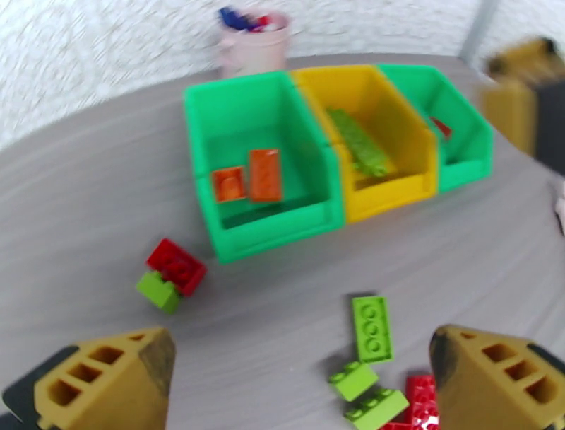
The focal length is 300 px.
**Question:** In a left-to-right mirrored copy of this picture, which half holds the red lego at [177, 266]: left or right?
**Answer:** right

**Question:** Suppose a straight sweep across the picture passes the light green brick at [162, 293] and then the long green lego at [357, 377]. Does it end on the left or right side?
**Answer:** right

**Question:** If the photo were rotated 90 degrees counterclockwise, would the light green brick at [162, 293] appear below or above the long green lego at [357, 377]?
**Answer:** below

